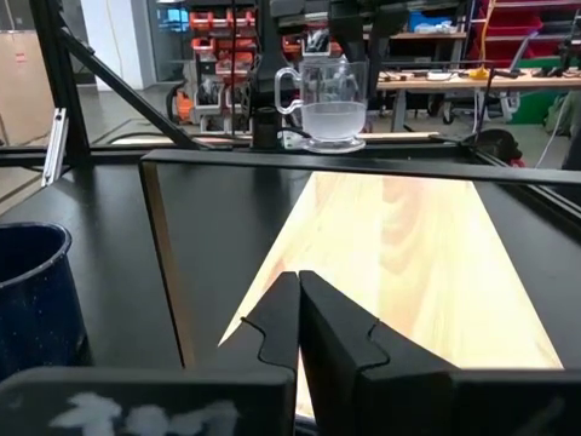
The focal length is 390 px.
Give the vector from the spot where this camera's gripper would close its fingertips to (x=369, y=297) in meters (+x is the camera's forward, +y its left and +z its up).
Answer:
(0.212, -0.062, -0.045)

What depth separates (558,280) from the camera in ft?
1.217

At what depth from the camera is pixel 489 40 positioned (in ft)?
9.843

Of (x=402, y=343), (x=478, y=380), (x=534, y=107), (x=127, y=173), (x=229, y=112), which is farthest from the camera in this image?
(x=534, y=107)

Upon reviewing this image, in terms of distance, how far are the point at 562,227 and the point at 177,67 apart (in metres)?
4.664

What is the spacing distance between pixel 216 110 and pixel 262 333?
2218 mm

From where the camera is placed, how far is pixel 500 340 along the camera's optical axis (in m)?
0.283

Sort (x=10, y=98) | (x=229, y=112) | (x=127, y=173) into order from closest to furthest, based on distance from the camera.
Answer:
(x=127, y=173), (x=229, y=112), (x=10, y=98)

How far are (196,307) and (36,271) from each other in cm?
15.1

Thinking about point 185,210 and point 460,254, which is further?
point 185,210

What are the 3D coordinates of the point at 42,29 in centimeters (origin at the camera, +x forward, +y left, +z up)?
(59.6, 40.0, 30.4)

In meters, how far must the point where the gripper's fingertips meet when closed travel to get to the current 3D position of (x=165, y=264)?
0.085

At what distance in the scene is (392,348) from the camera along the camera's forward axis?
0.211 ft

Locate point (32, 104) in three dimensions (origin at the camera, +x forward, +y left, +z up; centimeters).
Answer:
(307.7, 215.7, 94.5)

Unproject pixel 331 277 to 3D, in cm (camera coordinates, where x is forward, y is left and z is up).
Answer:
(34.2, -3.4, -5.2)

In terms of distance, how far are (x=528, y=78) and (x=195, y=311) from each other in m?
2.468

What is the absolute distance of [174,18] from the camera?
166.44 inches

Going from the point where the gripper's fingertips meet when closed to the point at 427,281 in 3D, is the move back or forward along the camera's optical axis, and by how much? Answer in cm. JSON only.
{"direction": "forward", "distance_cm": 23.6}

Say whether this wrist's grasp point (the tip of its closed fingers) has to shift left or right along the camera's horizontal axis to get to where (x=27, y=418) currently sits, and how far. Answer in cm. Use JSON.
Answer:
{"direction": "left", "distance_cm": 2.5}

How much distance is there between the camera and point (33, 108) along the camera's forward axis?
10.145 feet

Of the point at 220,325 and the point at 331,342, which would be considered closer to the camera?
the point at 331,342

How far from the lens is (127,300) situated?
0.362 meters

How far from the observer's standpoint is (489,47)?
302.4 centimetres

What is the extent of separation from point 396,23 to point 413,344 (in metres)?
0.375

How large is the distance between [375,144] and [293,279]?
2.245 feet

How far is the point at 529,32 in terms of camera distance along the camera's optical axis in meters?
2.965

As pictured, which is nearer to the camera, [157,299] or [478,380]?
[478,380]
